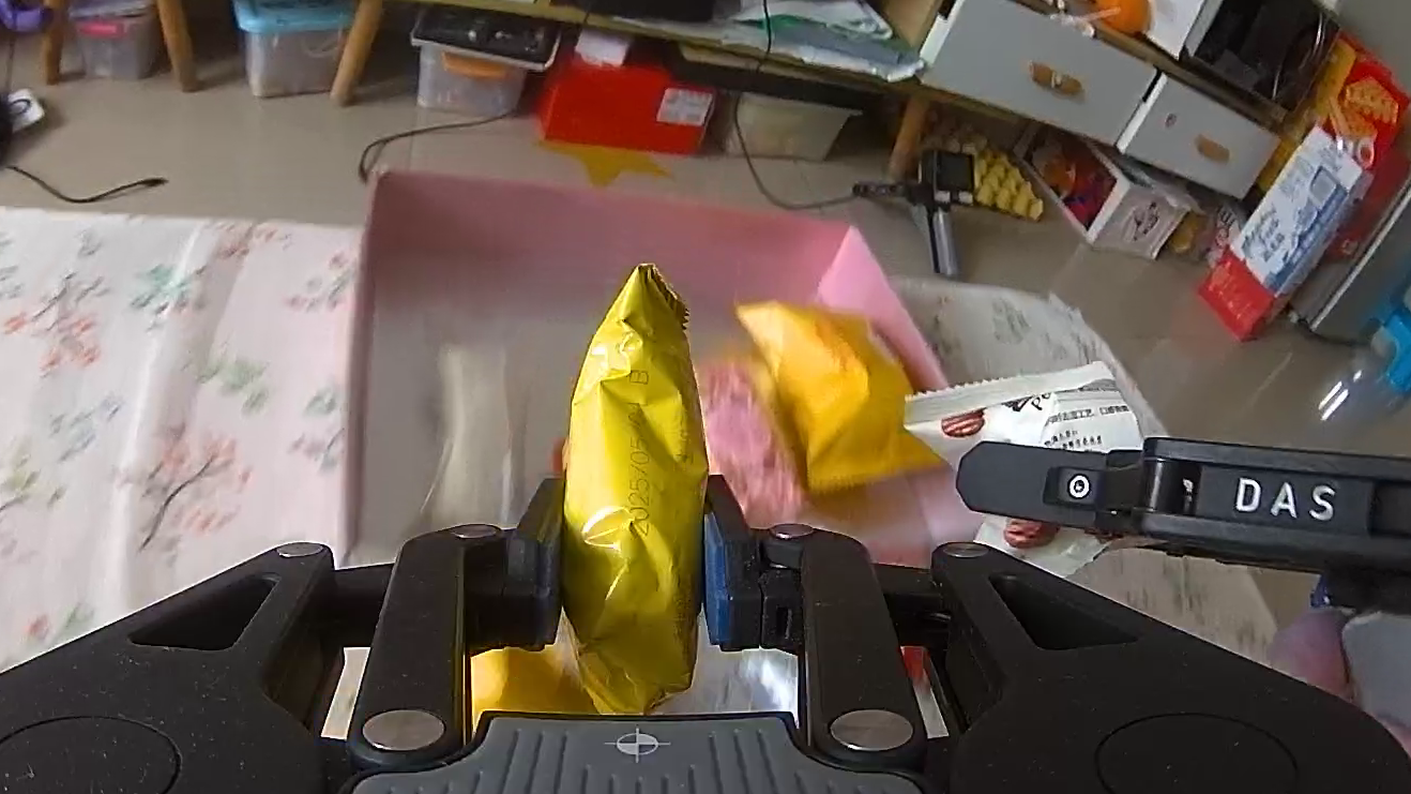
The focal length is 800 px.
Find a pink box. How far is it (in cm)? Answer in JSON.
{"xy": [517, 266], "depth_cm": 38.2}
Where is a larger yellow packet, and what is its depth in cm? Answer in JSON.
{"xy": [636, 431], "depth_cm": 12.4}
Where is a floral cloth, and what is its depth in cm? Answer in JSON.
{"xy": [41, 421], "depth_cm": 24.6}
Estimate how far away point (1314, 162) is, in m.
1.138
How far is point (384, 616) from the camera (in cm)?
7.8
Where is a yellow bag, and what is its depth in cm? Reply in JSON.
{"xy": [844, 392], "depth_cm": 31.7}
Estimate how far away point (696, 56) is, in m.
1.024
